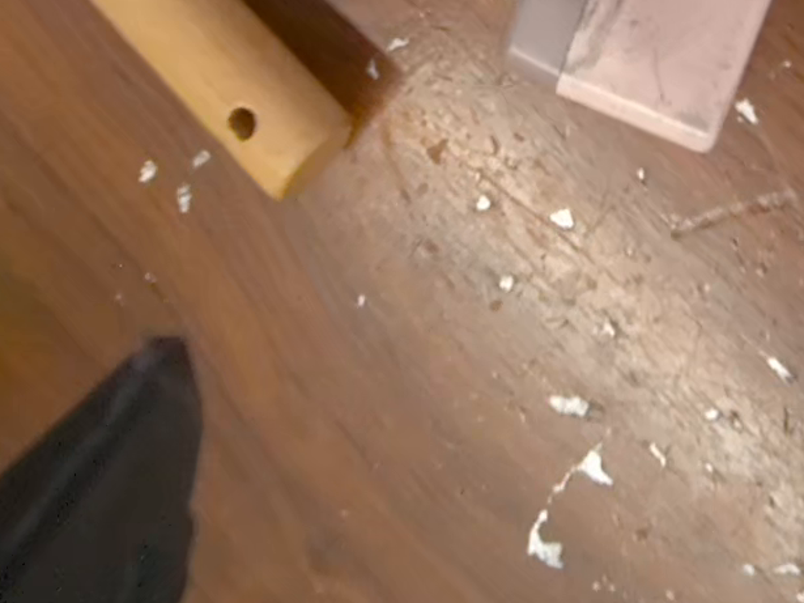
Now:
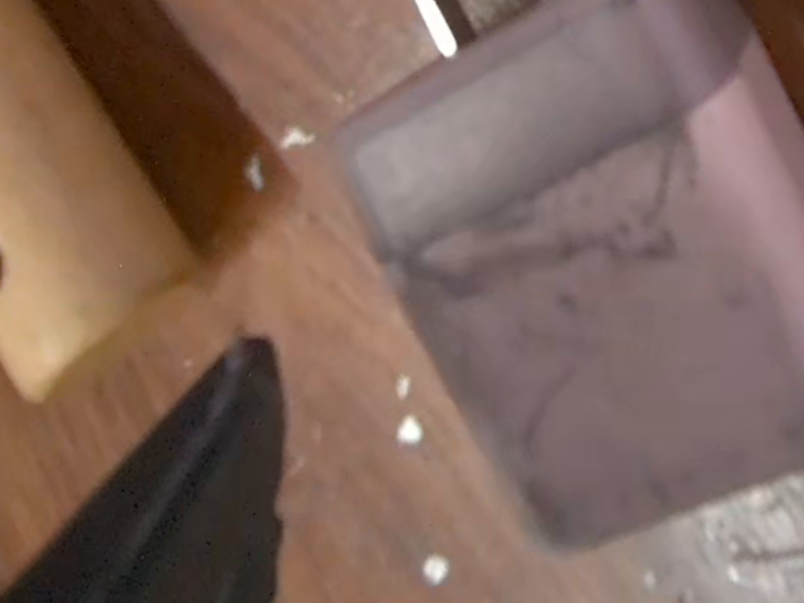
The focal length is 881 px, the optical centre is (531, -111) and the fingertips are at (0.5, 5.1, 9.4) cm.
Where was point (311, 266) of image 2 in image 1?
[415, 114]
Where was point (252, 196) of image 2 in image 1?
[374, 84]
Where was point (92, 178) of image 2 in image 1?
[291, 73]
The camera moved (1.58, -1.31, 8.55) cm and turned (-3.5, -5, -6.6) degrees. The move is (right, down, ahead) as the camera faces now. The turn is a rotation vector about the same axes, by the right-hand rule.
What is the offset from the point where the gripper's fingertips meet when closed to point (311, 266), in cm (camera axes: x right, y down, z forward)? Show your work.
Match in image 1: (415, 114)
Lens distortion: small
With the camera's turn undone = (415, 114) rotated by (3.5, 5, 6.6) degrees = (472, 46)
Shift in y = 46 − 266 = -220 px
Pixels from centre = 46 − (-111) = 157 px
Depth = (focal length × move down − pixels from centre × move ahead) ÷ shift = (881 × (-1.31) − 157 × 8.55) ÷ (-220) = (-1154.11 − 1342.35) ÷ (-220) = -2496.46 ÷ (-220) = 11.3 cm
Right of the camera ≈ -2.8 cm
Down from the camera ≈ 4.5 cm
From the fingertips = (right, down, depth) − fingertips = (-2.8, 4.5, 11.3) − (0.5, 5.1, 9.4) = (-3.3, -0.6, 1.9) cm
Would the fingertips close on that exact spot? no
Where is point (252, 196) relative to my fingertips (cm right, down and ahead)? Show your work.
Match in image 1: (374, 84)
Lens distortion: small
With the camera's turn undone = (374, 84) rotated by (3.5, 5, 6.6) degrees = (436, 12)
Shift in x = 436 − 252 = 184 px
Pixels from centre = 436 − 531 = -95 px
Depth = (focal length × move right − pixels from centre × move ahead) ÷ shift = (881 × 1.58 − (-95) × 8.55) ÷ 184 = (1391.98 − (-812.25)) ÷ 184 = 2204.23 ÷ 184 = 12.0 cm
Right of the camera ≈ -3.8 cm
Down from the camera ≈ 3.9 cm
From the fingertips = (right, down, depth) − fingertips = (-3.8, 3.9, 12.0) − (0.5, 5.1, 9.4) = (-4.3, -1.2, 2.6) cm
Would the fingertips close on that exact spot? no
